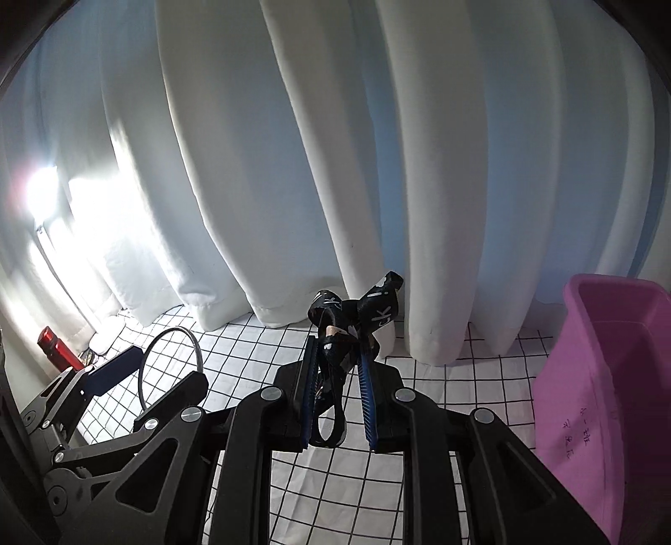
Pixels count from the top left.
Which lies at the greater depth: the surface at [526, 438] or the surface at [123, 269]? the surface at [123, 269]
Answer this for the image: the surface at [215, 422] closer to the camera than the surface at [247, 80]? Reply YES or NO. YES
From the camera's point of view, which is nearer: the surface at [321, 183] or the surface at [152, 160]? the surface at [321, 183]
Could you estimate how far the surface at [354, 358] is from the camera in cm? Round it. Spell it out. eleven centimetres
What is the direct line distance between the surface at [247, 80] and the surface at [321, 183] in cm? Round it. Spell it out. seventeen centimetres
